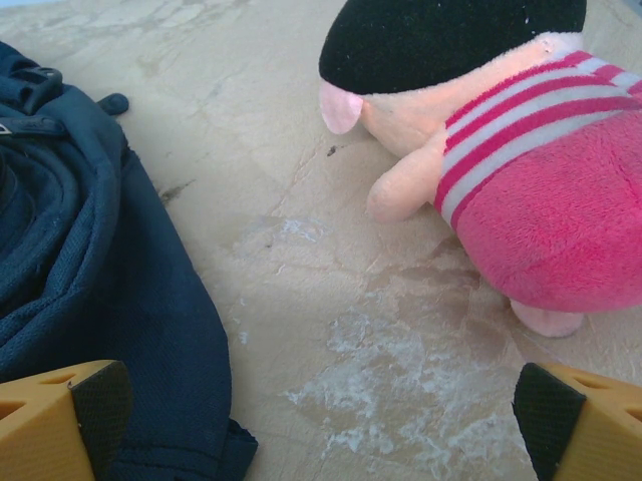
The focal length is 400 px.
Depth comparison of the point at (632, 236) and the point at (451, 440): the farther is the point at (451, 440).
Between the pink striped plush toy at pixel (522, 150) and the point at (222, 92), the one closer to the camera is the pink striped plush toy at pixel (522, 150).
The point at (230, 19) is at a depth of 322mm.
